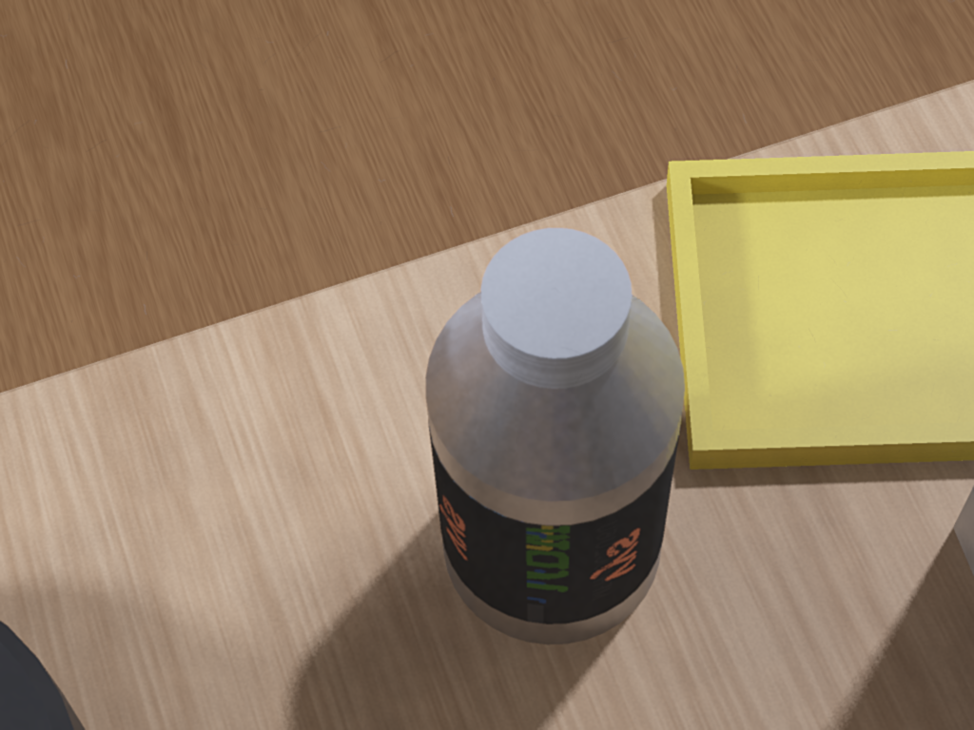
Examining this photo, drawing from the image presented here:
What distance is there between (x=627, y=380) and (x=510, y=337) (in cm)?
3.2

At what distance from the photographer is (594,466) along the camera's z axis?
1.290 feet

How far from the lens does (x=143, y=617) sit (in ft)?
1.58

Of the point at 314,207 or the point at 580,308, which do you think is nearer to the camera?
the point at 580,308

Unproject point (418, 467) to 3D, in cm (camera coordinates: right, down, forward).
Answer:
(-1.8, 2.7, 49.9)

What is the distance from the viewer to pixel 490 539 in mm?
425

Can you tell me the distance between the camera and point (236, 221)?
1.45 metres

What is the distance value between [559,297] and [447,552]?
11.4 centimetres

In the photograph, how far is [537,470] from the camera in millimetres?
393

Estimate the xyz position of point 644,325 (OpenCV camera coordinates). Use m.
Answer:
(0.033, -0.008, 0.401)

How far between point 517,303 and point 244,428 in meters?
0.15

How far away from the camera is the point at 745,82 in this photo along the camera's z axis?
1505mm

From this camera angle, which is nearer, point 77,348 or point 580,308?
point 580,308

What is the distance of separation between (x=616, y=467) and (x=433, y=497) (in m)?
0.11

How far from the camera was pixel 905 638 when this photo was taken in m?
0.47

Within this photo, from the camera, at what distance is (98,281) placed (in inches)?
56.37

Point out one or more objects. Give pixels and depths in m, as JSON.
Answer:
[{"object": "bottle", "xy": [554, 439], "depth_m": 0.389}]

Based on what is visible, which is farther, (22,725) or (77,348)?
(77,348)
